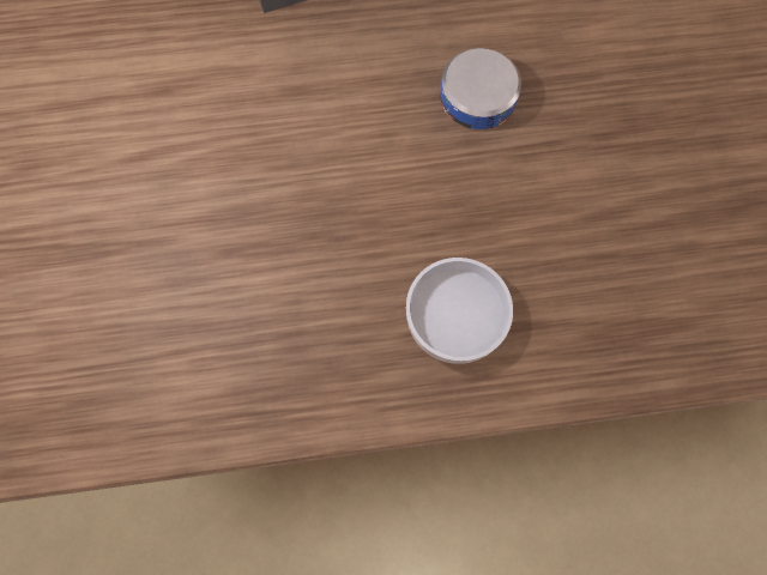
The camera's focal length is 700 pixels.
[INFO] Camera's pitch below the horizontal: 73°
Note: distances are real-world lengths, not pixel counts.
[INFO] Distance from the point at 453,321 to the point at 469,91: 245 mm
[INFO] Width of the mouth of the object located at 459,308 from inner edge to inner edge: 97 mm
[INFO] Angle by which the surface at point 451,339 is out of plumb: 90°
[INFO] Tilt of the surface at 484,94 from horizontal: 0°
